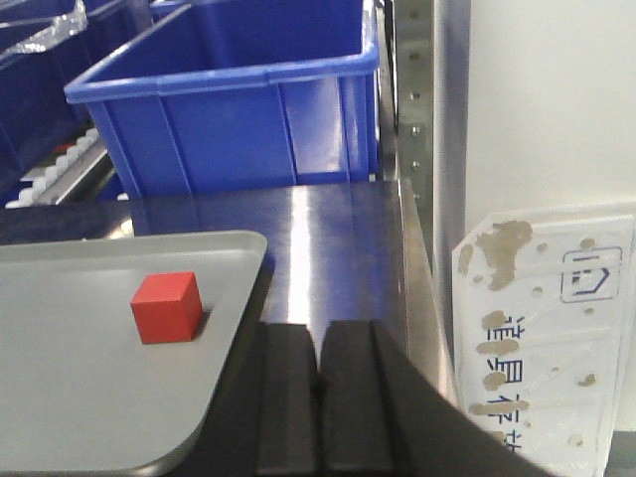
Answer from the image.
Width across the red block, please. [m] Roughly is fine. approx. 0.05 metres
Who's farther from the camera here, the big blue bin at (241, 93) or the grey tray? the big blue bin
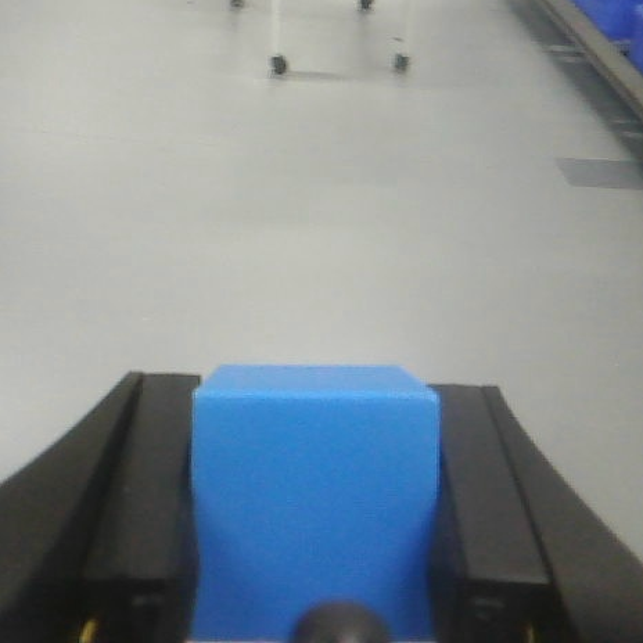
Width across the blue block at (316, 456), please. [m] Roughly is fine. approx. 0.04 metres
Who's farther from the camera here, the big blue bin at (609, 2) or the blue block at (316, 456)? the big blue bin
